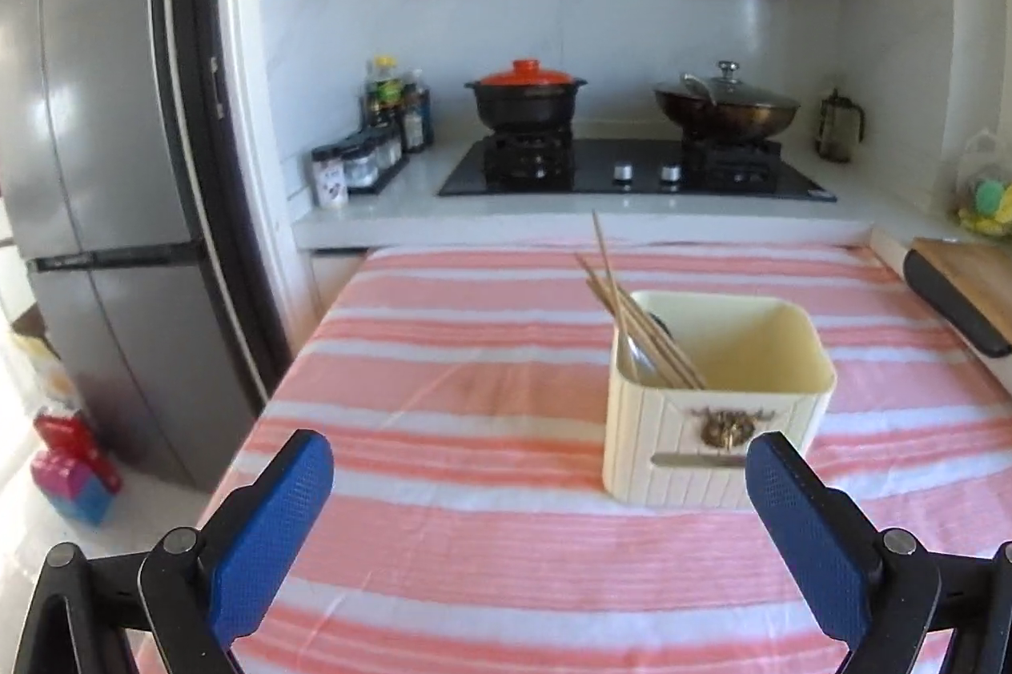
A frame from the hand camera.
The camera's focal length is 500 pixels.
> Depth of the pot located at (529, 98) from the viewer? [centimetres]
About 90.2 centimetres.
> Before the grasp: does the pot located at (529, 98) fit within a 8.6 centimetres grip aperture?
No.
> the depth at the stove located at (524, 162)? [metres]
0.956 metres or so.
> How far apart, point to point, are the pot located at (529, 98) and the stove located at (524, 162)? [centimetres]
approx 13.0 centimetres
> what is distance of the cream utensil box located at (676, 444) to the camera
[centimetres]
Maybe 32.4 centimetres.
